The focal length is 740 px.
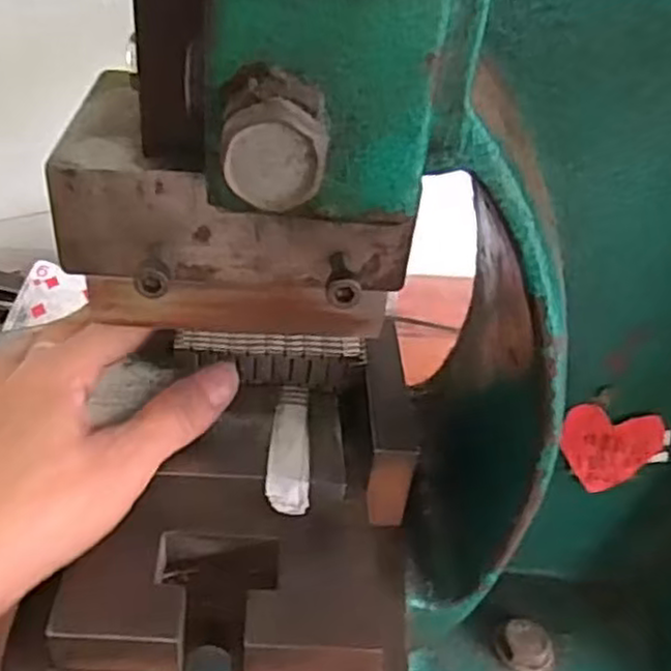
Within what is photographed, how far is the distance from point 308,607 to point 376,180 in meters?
0.154

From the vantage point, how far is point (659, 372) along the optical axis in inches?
11.31

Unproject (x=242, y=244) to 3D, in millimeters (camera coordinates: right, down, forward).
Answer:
(-27, -26, 213)

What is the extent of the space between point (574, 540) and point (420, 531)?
0.086 metres

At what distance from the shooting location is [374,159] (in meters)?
0.141

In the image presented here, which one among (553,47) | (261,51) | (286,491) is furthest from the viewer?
(286,491)

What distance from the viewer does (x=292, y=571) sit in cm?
24.7

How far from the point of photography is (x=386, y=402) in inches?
14.01

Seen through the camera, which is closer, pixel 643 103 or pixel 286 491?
pixel 643 103

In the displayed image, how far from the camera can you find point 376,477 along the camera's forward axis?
267 mm

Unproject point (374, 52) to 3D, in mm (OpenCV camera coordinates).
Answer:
(6, -49, 131)

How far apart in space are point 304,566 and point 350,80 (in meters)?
0.170

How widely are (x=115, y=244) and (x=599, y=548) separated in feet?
0.817

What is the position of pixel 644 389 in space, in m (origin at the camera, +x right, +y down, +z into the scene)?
(0.114, 0.021, 0.290)

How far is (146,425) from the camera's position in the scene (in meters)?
0.243

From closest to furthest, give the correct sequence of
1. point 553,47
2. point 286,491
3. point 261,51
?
point 261,51
point 553,47
point 286,491

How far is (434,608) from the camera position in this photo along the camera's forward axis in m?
0.271

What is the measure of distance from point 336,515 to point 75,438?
0.311ft

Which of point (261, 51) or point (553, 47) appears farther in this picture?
point (553, 47)

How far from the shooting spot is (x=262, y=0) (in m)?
0.124

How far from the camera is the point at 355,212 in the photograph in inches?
5.83

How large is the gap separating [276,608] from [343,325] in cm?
9.5

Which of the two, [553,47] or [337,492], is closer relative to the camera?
[553,47]
